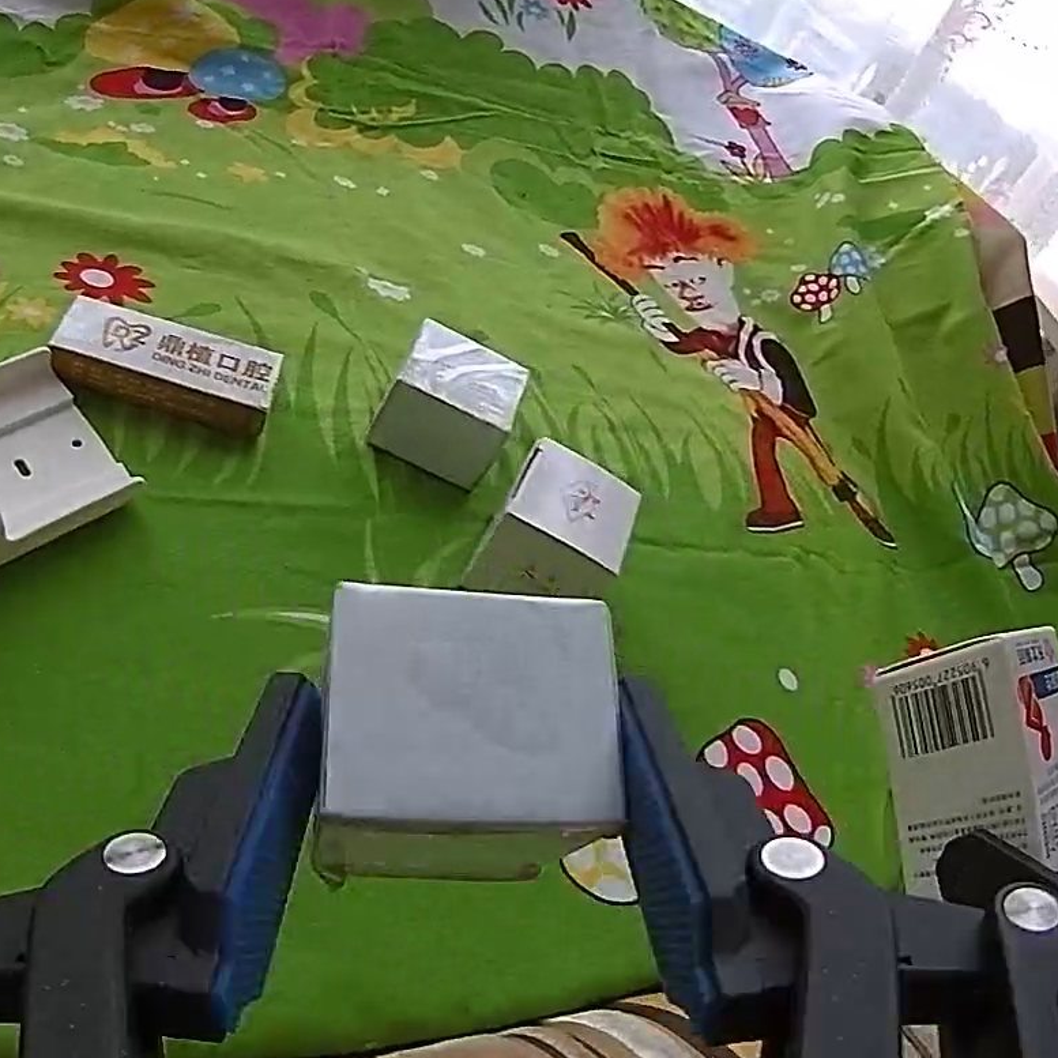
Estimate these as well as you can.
1. Is the silver cube box at pixel (450, 420) to the left or right of the long dental box at pixel (170, 361) in the image?
Options: right | left
right
2. Which horizontal direction does the long dental box at pixel (170, 361) take toward the white cube box at pixel (558, 522) in this image, right or left?
Options: right | left
right
3. Answer farther or closer: relative to the camera, which way must the plain silver-white box at pixel (470, 708) move to reach the silver cube box at pixel (450, 420)?
Options: farther | closer
farther
4. In the picture, would the long dental box at pixel (170, 361) be moved right or left to get to the plain silver-white box at pixel (470, 708)?
Options: right | left
right
5. Image-space vertical direction needed to move the long dental box at pixel (170, 361) onto the plain silver-white box at pixel (470, 708): up or down?
Options: down | up
down
6. Would getting the white cube box at pixel (558, 522) to the plain silver-white box at pixel (470, 708) involve moving it closer to the camera or farther from the camera?
Options: farther | closer
closer
7. If the long dental box at pixel (170, 361) were pushed to the plain silver-white box at pixel (470, 708), would it move closer to the viewer or farther from the viewer?
Options: farther | closer
closer
